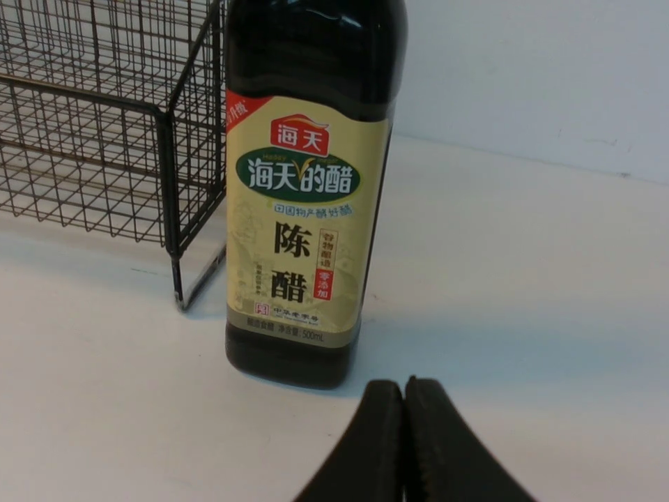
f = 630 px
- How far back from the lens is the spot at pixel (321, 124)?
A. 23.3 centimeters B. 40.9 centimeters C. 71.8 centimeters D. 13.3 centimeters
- A.
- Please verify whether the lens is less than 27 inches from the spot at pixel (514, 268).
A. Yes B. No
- A.
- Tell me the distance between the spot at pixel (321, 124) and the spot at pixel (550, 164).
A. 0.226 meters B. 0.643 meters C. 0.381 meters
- C.
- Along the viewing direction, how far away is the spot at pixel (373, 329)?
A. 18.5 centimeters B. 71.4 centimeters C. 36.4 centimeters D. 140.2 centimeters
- C.
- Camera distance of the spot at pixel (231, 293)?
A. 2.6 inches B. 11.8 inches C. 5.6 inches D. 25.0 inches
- B.
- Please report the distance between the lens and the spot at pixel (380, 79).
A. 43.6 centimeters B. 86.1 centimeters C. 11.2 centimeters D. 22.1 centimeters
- D.
